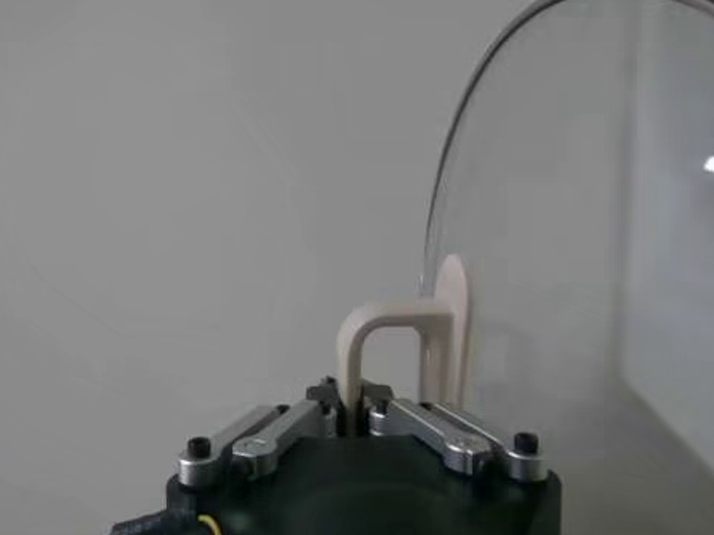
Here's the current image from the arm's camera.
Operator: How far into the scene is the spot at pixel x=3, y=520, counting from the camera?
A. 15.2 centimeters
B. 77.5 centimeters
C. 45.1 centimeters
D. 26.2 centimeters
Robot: B. 77.5 centimeters
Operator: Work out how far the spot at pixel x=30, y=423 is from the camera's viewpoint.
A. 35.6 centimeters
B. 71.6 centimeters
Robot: B. 71.6 centimeters
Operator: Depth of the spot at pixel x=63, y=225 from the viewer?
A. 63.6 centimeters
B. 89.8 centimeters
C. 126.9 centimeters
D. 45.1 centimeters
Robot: A. 63.6 centimeters
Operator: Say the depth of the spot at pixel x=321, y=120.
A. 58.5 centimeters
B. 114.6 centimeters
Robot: A. 58.5 centimeters
